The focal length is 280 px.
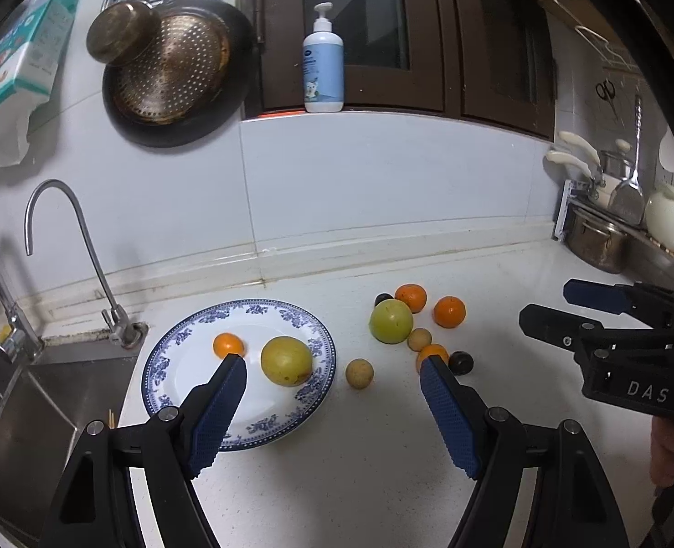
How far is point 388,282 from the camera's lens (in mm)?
423

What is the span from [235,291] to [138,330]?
6.73 inches

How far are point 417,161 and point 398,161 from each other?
0.035m

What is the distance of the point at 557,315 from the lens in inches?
4.30

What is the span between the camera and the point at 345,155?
390 mm

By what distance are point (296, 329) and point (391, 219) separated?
0.252 m

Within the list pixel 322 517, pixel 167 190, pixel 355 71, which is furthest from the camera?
pixel 355 71

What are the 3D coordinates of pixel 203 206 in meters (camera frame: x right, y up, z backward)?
(-0.195, 0.100, -0.369)

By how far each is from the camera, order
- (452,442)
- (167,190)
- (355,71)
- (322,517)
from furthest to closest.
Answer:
(355,71) → (167,190) → (322,517) → (452,442)

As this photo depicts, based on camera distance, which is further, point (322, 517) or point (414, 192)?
point (414, 192)

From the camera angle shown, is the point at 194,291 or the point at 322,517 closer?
the point at 322,517

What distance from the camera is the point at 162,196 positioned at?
0.342 m

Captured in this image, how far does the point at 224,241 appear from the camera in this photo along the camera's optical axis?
0.404 m

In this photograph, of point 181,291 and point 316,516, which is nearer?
point 316,516

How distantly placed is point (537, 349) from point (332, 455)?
275 mm

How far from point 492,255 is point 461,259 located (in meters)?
0.081

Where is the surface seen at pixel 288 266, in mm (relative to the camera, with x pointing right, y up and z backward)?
(-76, 12, -437)

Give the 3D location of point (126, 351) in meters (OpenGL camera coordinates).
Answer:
(-0.306, -0.110, -0.311)

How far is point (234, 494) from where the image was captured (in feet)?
0.513

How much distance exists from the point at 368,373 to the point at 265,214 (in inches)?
10.79

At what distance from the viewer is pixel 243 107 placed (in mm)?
349

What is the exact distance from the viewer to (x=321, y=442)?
0.671ft

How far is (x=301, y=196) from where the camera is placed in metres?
0.404
